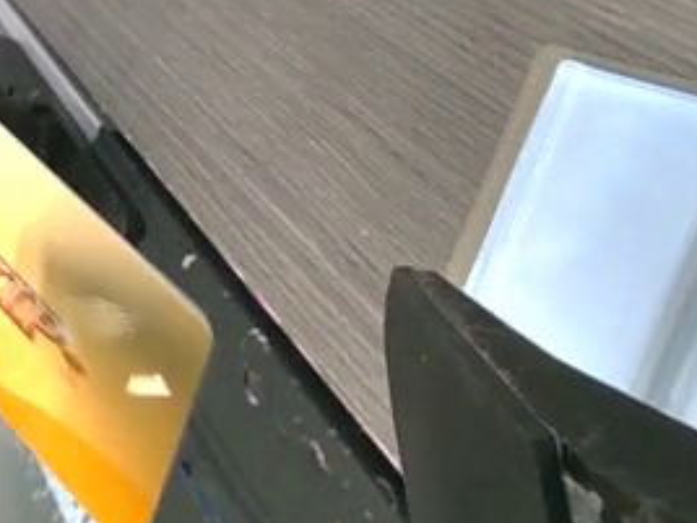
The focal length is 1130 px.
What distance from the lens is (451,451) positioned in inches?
4.45

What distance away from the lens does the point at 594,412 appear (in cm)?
9.8

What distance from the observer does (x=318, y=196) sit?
39.7cm

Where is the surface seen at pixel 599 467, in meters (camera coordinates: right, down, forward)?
(0.017, 0.014, 0.085)

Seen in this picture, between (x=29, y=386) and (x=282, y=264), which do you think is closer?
(x=29, y=386)

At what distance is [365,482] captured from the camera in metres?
0.357

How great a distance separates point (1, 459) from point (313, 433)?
201 millimetres

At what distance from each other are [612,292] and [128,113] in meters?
0.269

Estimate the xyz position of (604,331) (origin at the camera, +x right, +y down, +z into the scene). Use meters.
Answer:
(0.063, 0.017, 0.296)

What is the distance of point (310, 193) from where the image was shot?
0.400m

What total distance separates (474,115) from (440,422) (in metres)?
0.247

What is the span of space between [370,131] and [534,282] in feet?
0.315

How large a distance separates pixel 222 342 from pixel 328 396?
0.054 meters

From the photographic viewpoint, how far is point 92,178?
495mm

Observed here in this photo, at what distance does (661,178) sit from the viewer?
0.293 meters

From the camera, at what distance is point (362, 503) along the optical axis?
0.356 m

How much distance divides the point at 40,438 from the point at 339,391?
0.208 meters

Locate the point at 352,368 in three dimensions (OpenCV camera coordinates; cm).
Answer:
(0.0, 3.4, 37.1)

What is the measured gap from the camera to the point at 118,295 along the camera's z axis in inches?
5.75
